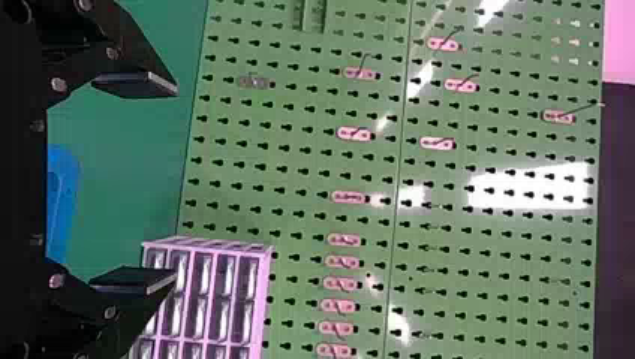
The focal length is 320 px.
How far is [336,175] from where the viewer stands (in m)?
0.754

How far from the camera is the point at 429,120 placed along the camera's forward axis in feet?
2.534

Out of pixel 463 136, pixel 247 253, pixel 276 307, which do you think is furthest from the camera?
pixel 463 136

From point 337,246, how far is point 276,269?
150mm

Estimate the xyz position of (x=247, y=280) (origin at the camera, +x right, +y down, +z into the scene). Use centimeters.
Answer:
(-12.5, 17.9, 58.5)

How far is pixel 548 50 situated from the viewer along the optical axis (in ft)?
2.612

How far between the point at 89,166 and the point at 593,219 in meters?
1.033

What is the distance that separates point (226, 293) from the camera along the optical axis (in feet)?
1.881

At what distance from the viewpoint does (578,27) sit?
810 mm

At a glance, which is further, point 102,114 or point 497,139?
point 497,139

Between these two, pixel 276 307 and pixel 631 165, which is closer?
pixel 276 307

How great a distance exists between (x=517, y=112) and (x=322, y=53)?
1.637 ft

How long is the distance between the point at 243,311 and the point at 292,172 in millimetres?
316

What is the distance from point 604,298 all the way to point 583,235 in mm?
299

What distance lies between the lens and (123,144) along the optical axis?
1.603 ft

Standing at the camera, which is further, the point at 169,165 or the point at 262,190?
the point at 262,190

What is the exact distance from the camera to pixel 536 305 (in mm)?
749

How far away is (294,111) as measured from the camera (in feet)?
2.498

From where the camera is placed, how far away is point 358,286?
2.499ft

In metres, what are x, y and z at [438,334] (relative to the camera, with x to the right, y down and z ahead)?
(0.282, 0.355, 0.747)

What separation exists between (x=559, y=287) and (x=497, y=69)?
54.3 cm

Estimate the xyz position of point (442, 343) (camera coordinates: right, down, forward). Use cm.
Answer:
(28.8, 37.0, 73.5)

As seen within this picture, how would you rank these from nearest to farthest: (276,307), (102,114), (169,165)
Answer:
(102,114) < (169,165) < (276,307)
